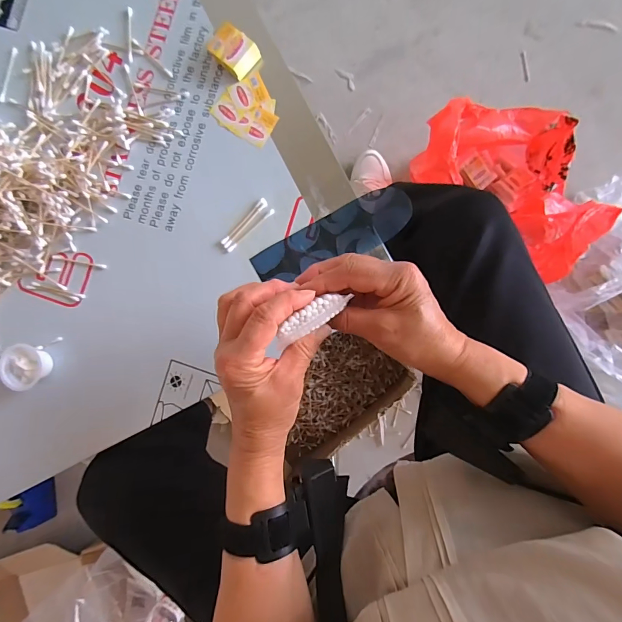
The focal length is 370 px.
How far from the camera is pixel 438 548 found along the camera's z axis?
0.870 ft

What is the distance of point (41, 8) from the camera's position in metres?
0.480

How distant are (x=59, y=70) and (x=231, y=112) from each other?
0.768 feet

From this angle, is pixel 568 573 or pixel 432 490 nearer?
pixel 568 573

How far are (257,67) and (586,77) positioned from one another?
2.729 ft

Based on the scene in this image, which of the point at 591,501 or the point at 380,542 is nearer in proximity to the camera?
the point at 591,501

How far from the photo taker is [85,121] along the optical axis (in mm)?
458

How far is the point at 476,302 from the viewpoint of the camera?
38.6 cm

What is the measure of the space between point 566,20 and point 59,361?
1.247 m

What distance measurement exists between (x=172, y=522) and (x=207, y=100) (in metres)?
0.505

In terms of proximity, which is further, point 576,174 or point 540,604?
point 576,174

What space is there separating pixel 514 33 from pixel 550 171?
1.410 feet

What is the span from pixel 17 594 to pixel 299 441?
83.9cm

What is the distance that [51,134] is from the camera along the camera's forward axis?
0.464m

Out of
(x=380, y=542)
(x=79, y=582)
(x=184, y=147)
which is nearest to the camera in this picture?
(x=380, y=542)

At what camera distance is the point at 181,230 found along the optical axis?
45.3cm

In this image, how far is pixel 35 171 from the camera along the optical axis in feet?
1.425

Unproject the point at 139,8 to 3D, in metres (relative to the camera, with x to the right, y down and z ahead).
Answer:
(-0.217, -0.383, 0.466)

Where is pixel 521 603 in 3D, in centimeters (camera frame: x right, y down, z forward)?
(10.4, 14.4, 18.1)

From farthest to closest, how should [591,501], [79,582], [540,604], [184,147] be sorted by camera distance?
[79,582] > [184,147] > [591,501] > [540,604]

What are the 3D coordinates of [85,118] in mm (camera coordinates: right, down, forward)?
(-282, -240, 460)

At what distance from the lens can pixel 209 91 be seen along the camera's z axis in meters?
0.455

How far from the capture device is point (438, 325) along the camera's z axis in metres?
0.272
